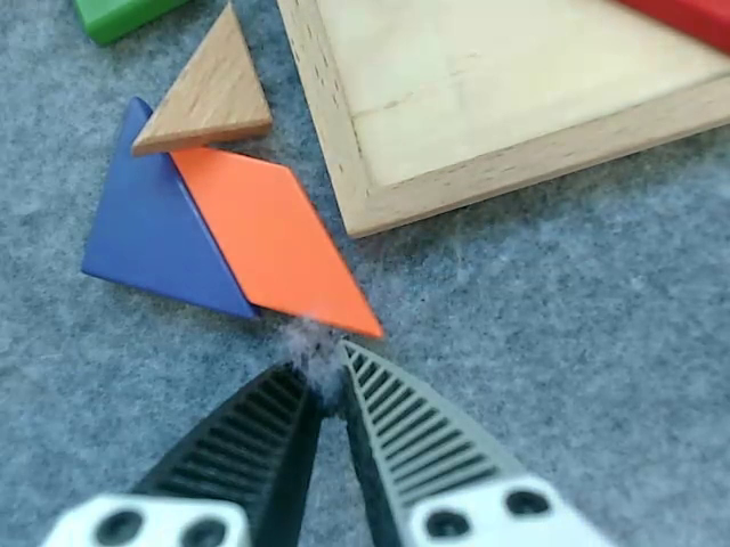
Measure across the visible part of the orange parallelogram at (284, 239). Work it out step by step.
True size: about 2.5 cm
Edges: (232, 269), (320, 219)
Size in the image = sqrt((320 - 232)^2 + (269 - 219)^2) = 101 px
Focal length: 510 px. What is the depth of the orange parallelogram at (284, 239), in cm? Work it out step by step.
Distance from the camera = focal length * true size / size in the image = 510 * 2.5 / 101 = 12.6 cm
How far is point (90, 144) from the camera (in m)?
0.143
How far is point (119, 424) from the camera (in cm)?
13.8
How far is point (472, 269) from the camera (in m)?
0.131
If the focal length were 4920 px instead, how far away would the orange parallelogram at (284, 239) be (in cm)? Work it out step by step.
Distance from the camera = focal length * true size / size in the image = 4920 * 2.5 / 101 = 121.8 cm
